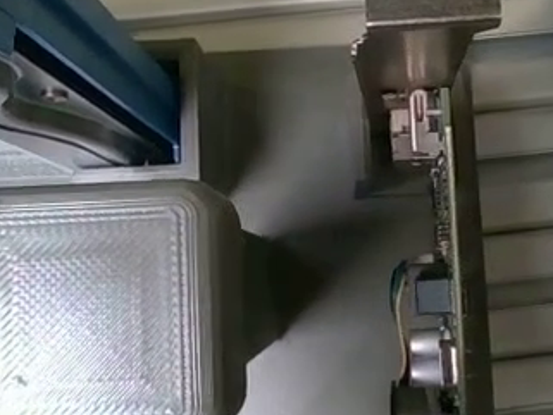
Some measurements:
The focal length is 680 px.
1. What depth does the camera see point 254,14 at? Answer in a sentence.
The distance between the camera and point 254,14 comes out to 0.229 meters.
2. depth from camera for point 410,54
Answer in a sentence.
As far as I can tell, point 410,54 is 0.108 meters from the camera.
3. Give me the range from the camera to the grey parts tray at pixel 288,185. Answer in a sentence.
The distance between the lens and the grey parts tray at pixel 288,185 is 0.215 meters.
